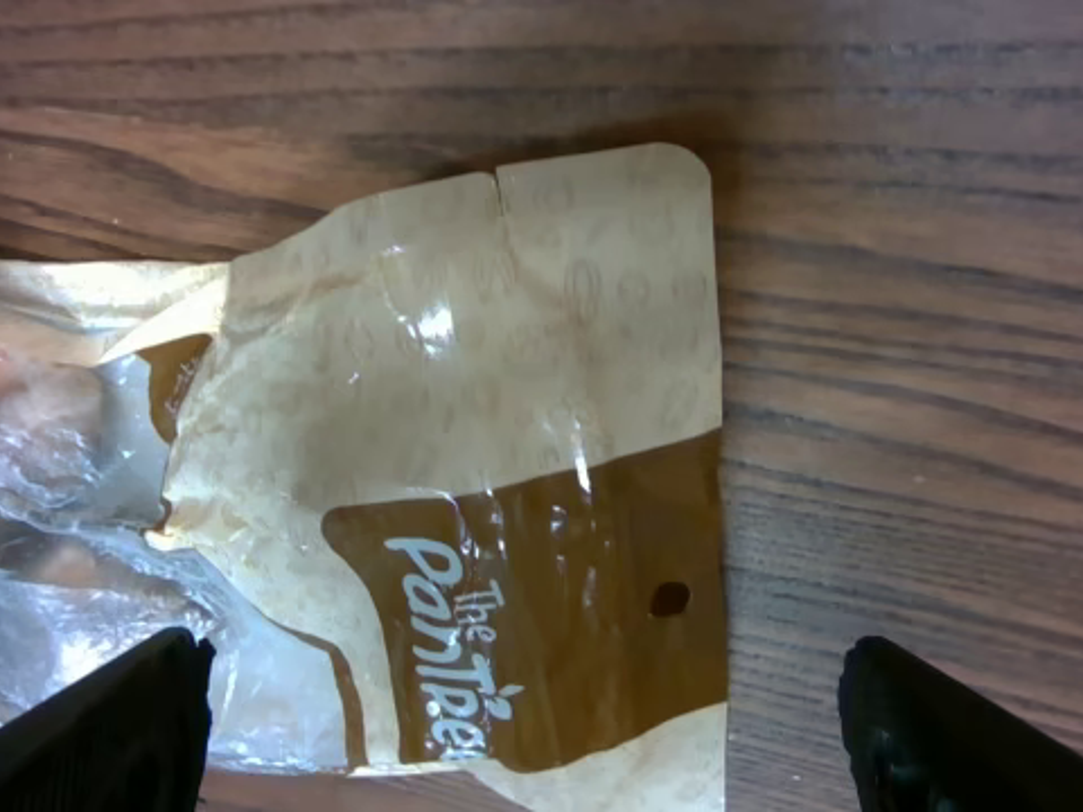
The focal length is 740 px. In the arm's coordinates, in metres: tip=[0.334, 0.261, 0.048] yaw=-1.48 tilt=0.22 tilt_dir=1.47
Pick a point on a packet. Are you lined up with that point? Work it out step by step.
Packet: pixel (443, 492)
Going straight down, the gripper lands at: (576, 565)
Error right in the image ≈ -0.020 m
Error up in the image ≈ 0.013 m
Image right, in the arm's axes = (cos(yaw), sin(yaw)) = (cos(-1.48), sin(-1.48)) = (0.091, -0.996)
Image up, in the arm's axes = (-sin(yaw), cos(yaw)) = (0.996, 0.091)
Move = error right × image right + error up × image up = -0.020 × (0.091, -0.996) + 0.013 × (0.996, 0.091) = (0.011, 0.021) m
New position = tip + move = (0.334, 0.261) + (0.011, 0.021) = (0.345, 0.282) m
Distance to move = √(0.011² + 0.021²) = 0.024 m
Lined up (within 0.02 m)? 0.024 ≥ 0.02, so no
